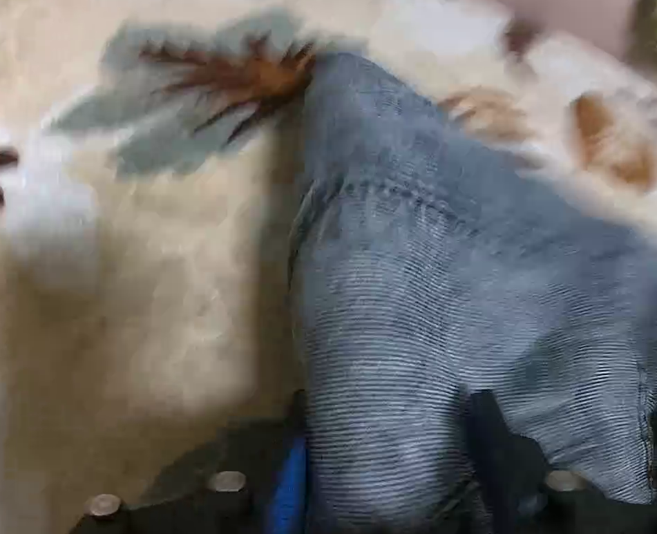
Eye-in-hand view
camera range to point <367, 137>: 15 cm
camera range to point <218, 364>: 13 cm
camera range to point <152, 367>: 12 cm
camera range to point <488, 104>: 24 cm
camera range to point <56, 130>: 15 cm
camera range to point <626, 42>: 39 cm
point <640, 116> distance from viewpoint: 33 cm
